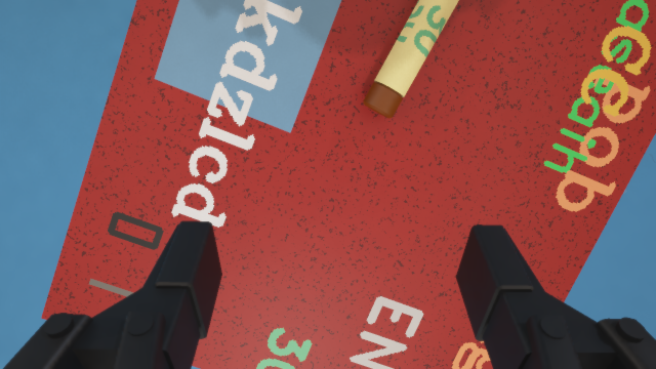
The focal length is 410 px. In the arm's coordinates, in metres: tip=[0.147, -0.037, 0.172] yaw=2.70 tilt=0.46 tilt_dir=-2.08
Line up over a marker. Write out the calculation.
Marker: at (408, 55)
Spot straight below the gripper: (325, 183)
Error right in the image ≈ 0.033 m
Error up in the image ≈ 0.058 m
Image right, in the arm's axes = (cos(yaw), sin(yaw)) = (cos(2.70), sin(2.70)) = (-0.904, 0.427)
Image up, in the arm's axes = (-sin(yaw), cos(yaw)) = (-0.427, -0.904)
Move = error right × image right + error up × image up = 0.033 × (-0.904, 0.427) + 0.058 × (-0.427, -0.904) = (-0.055, -0.038) m
Goal = tip + move = (0.147, -0.037) + (-0.055, -0.038) = (0.092, -0.075) m
Distance to move = √((-0.055)² + (-0.038)²) = 0.067 m
Already lined up (within 0.02 m)? 0.067 ≥ 0.02, so no
